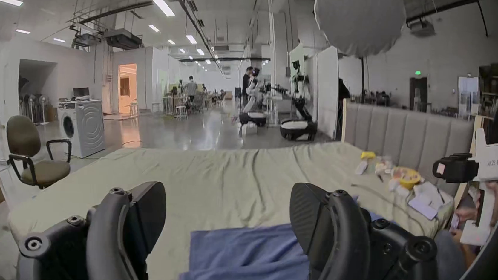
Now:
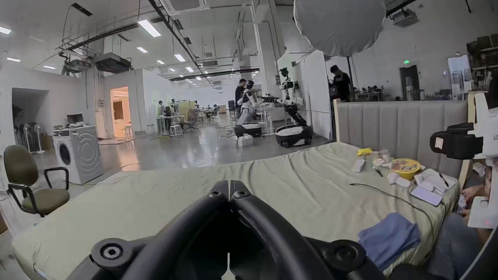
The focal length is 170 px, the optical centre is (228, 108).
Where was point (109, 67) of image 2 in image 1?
[119, 43]
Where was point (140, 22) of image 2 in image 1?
[155, 0]
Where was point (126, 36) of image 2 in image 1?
[139, 13]
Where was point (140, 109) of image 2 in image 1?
[147, 87]
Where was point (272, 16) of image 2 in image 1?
[289, 7]
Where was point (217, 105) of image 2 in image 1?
[223, 90]
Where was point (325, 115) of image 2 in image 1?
[331, 113]
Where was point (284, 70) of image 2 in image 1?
[296, 62]
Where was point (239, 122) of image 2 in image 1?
[245, 110]
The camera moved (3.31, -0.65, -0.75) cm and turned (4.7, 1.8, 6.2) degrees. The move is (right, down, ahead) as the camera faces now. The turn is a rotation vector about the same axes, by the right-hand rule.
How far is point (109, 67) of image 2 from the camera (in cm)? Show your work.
Same point in image 1: (119, 43)
Lens distortion: too large to triangulate
Depth ≈ 605.2 cm
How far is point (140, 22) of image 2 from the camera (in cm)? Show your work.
Same point in image 1: (155, 0)
Lens distortion: too large to triangulate
Depth ≈ 385.0 cm
